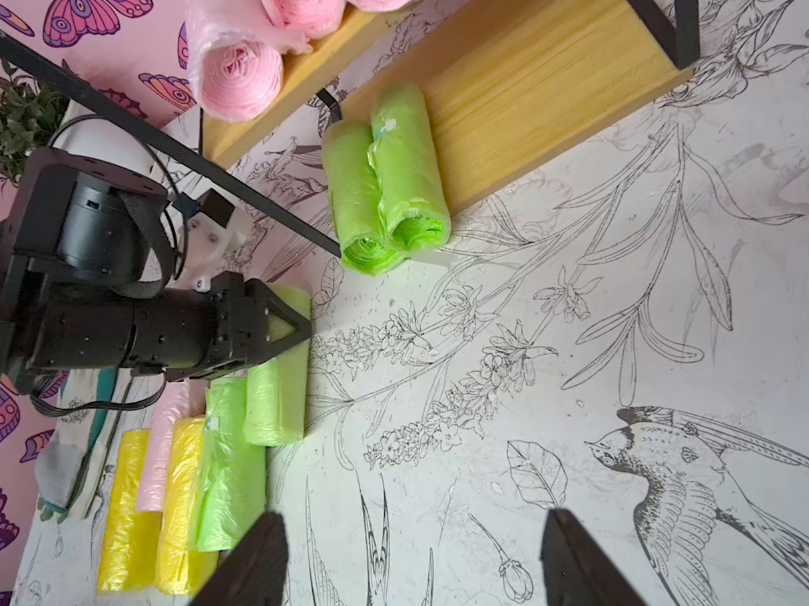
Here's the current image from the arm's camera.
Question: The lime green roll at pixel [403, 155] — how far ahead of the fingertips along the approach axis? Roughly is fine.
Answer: Around 0.30 metres

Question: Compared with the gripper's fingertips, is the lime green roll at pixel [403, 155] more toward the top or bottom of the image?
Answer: Top

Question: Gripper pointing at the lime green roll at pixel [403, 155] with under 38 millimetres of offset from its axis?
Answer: Yes

